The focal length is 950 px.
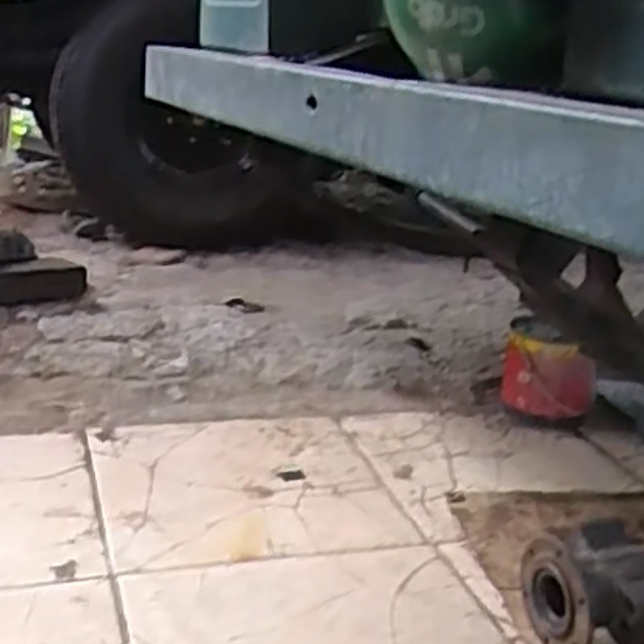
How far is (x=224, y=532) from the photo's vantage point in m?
1.210

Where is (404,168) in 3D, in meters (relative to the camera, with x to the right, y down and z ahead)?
(0.084, -0.158, 0.964)

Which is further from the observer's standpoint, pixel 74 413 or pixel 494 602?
pixel 74 413

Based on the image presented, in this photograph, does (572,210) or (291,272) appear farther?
(291,272)

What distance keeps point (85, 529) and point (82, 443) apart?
0.809ft

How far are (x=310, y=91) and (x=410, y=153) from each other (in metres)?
0.260

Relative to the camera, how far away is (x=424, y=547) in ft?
4.041

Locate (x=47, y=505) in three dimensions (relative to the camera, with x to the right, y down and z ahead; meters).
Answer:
(-0.354, 0.236, 1.254)

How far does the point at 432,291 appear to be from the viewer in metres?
2.422

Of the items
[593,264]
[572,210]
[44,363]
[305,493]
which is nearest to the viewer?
[572,210]

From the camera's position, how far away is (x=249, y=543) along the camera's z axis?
119.0 centimetres

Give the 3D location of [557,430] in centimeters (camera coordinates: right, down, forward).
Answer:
(39.7, 18.2, 161.1)

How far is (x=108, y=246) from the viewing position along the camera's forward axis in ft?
8.641

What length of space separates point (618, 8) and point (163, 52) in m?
1.069

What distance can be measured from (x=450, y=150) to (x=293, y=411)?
0.792 meters

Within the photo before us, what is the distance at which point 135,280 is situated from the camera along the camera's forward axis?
235.6 centimetres

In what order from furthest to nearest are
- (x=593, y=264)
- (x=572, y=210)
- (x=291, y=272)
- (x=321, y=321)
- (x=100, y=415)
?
(x=291, y=272) > (x=321, y=321) > (x=593, y=264) > (x=100, y=415) > (x=572, y=210)

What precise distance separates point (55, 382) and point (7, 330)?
0.983 feet

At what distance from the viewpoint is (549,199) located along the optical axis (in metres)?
0.762

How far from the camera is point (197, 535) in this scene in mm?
1193

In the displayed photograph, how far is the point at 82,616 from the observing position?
1033 millimetres

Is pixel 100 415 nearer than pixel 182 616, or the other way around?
pixel 182 616

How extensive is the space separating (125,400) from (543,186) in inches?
39.17
